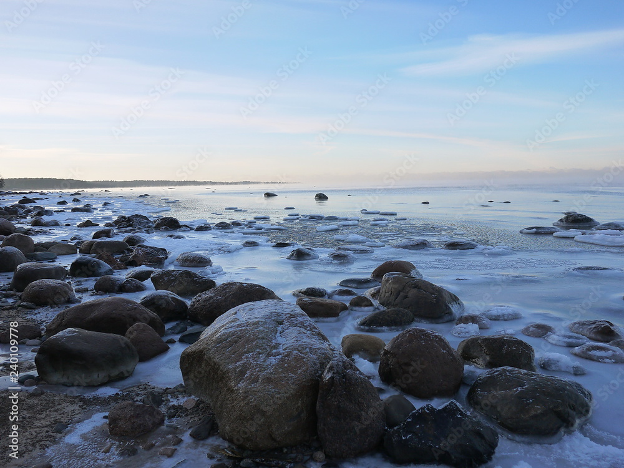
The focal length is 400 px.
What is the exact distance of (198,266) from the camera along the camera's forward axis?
741cm

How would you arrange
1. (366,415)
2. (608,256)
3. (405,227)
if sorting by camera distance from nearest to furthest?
(366,415)
(608,256)
(405,227)

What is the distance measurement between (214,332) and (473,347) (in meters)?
2.21

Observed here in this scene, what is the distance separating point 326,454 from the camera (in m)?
2.33

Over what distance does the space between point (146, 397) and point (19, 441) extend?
0.73 m

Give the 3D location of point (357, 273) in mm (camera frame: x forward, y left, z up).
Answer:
(6848, -781, -675)

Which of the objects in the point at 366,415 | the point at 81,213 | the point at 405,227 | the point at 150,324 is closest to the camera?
the point at 366,415

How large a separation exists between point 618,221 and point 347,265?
1109cm

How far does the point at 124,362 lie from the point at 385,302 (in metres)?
3.00

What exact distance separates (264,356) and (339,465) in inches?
30.6

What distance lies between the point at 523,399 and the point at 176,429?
2.23m

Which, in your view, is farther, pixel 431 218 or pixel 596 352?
pixel 431 218

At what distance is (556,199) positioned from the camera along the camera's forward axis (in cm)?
2412

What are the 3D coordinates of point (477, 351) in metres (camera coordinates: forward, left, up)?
(3.47, -1.42, -1.01)

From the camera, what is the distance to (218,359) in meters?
2.77

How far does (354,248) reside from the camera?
9078mm

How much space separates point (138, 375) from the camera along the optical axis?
10.7 feet

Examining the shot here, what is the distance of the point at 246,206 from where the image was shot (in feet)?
84.7

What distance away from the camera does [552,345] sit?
385cm

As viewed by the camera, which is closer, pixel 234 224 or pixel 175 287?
pixel 175 287

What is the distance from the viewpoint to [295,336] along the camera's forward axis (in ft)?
9.41

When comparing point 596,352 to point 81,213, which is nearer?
point 596,352

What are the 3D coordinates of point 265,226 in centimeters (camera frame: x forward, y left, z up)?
(1360, 157, 24)
